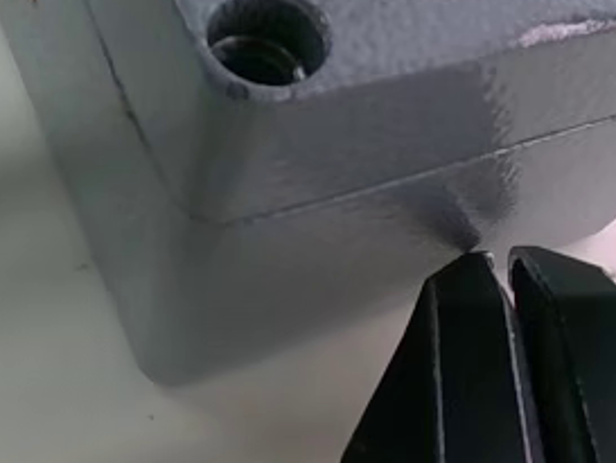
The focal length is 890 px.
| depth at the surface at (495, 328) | 77 mm. |
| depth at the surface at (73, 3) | 82 mm. |
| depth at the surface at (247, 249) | 76 mm. |
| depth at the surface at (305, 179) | 69 mm. |
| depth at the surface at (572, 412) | 67 mm. |
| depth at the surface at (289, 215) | 73 mm. |
